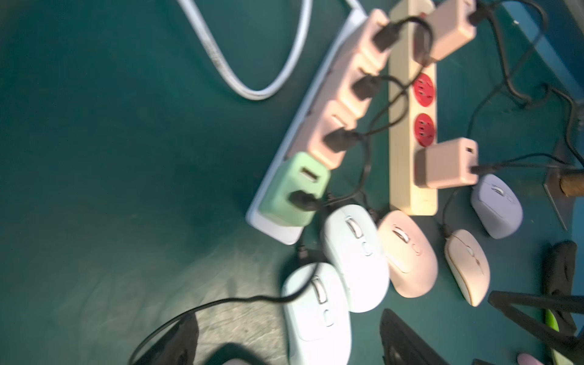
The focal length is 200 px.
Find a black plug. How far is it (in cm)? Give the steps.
Position in the image: (341, 140)
Endpoints: (328, 146), (356, 132)
Size in pixels = √((356 - 328)² + (146 - 132)²) = 31 px
Physical size ≈ 1.8 cm
Depth = focal length × physical size / size in pixels = 200 × 1.8 / 31 = 11.6 cm
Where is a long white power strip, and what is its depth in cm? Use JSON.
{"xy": [286, 234], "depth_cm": 16.5}
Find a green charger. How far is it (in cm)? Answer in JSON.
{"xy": [301, 174], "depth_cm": 12.3}
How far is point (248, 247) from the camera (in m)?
0.179
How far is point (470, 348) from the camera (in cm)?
30.3
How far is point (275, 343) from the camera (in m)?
0.186
